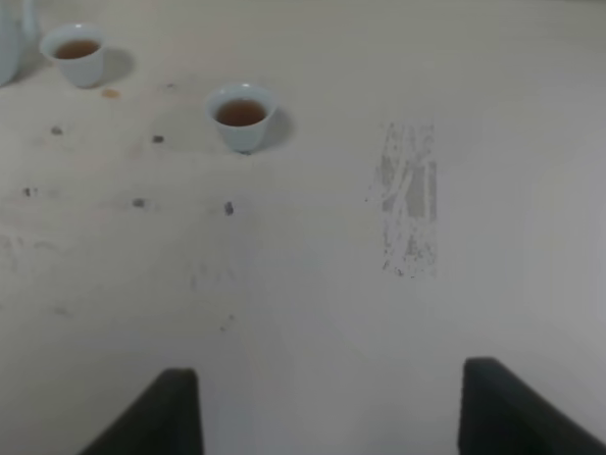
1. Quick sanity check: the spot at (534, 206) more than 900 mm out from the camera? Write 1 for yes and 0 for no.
0
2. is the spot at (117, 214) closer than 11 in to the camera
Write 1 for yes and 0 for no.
0
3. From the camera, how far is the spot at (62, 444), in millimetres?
99
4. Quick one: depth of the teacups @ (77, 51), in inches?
23.1
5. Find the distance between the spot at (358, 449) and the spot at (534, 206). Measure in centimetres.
24.5
